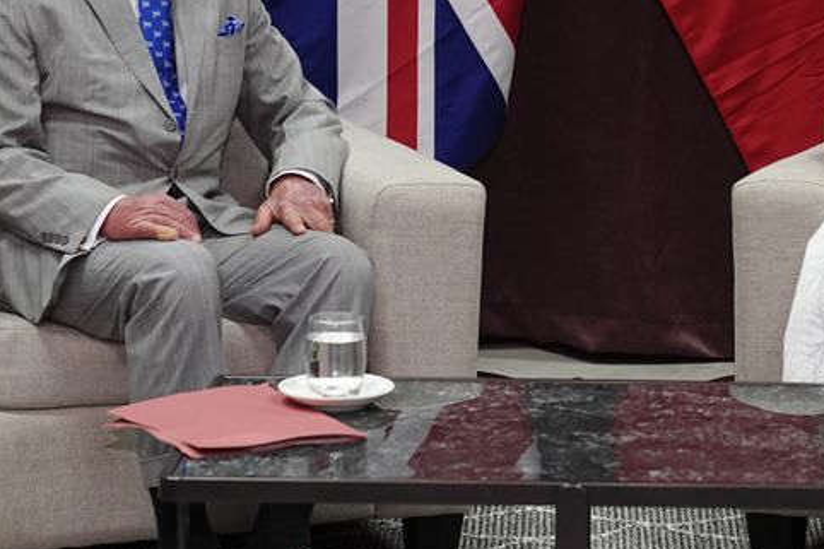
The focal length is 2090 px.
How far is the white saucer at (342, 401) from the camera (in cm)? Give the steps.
Endpoints: (277, 390), (394, 387)
True size ≈ 13.3 cm
Apparent size = √((394 - 277)² + (390 - 387)²) = 117 px
Distance from the camera = focal length × true size / apparent size = 2090 × 13.3 / 117 = 237.6 cm
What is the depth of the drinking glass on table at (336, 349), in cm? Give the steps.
Endpoints: (336, 311), (336, 397)
True size ≈ 9.9 cm
Apparent size = 397 - 311 = 86 px
Distance from the camera = focal length × true size / apparent size = 2090 × 9.9 / 86 = 240.6 cm
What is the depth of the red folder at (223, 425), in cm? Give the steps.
Endpoints: (113, 412), (364, 438)
True size ≈ 27.8 cm
Apparent size = √((364 - 113)² + (438 - 412)²) = 252 px
Distance from the camera = focal length × true size / apparent size = 2090 × 27.8 / 252 = 230.6 cm
